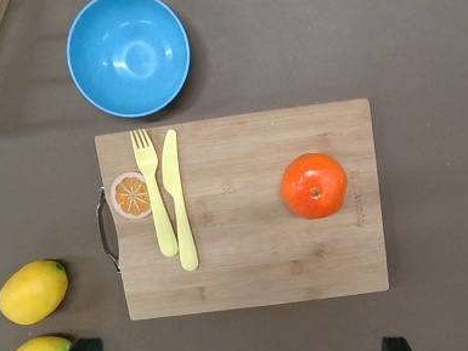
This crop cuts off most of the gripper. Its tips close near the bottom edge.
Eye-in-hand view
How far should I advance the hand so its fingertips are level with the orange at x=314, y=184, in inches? about 13.5 in
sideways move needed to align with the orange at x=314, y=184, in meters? 0.053 m right
